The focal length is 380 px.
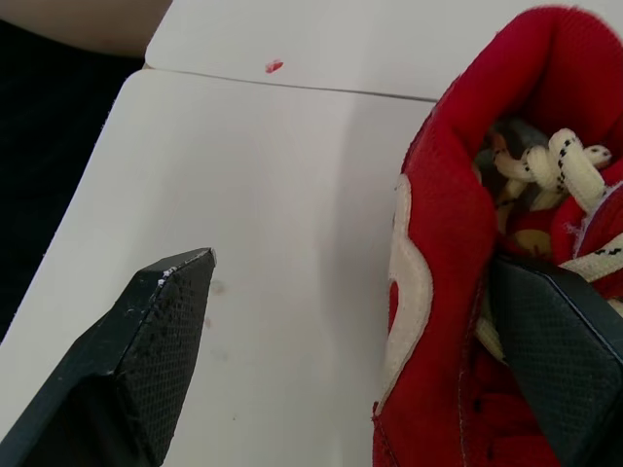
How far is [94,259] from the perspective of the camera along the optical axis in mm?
140

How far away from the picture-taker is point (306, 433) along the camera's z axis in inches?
4.26

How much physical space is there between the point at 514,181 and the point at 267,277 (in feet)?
0.262

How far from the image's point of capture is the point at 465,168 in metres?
0.088

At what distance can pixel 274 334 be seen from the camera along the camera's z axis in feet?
0.398

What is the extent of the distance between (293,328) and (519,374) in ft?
0.210

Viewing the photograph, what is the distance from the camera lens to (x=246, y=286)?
12.9 cm

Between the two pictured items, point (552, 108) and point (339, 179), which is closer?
point (552, 108)

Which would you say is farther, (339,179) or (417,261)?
(339,179)

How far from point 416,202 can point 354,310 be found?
4.4cm

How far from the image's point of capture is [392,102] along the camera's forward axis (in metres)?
0.148

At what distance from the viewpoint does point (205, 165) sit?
5.88 inches

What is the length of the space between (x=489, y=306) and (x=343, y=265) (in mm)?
47

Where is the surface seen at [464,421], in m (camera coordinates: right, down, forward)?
(0.035, 0.044, 0.088)

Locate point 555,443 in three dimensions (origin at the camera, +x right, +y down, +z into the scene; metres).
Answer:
(0.044, 0.038, 0.069)

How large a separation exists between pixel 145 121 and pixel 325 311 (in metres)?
0.112

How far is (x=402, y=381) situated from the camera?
86 millimetres

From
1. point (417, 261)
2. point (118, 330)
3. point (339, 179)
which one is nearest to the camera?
point (118, 330)

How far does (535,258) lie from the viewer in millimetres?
96

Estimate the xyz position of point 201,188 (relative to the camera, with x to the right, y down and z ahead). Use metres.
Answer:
(-0.042, -0.017, 0.146)

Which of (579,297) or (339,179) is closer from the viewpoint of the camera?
(579,297)

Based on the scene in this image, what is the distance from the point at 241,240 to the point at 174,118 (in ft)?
0.216

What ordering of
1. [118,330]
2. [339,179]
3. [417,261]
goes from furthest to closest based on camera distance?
[339,179] → [417,261] → [118,330]
